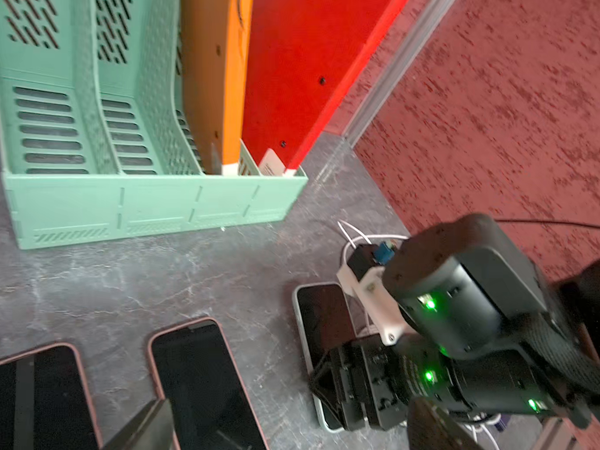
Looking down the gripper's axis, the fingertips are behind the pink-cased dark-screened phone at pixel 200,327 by 7.0 in.
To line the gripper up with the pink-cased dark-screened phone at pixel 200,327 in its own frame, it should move 3.7 in to the left and 4.9 in down.
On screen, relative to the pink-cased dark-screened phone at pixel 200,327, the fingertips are lower.
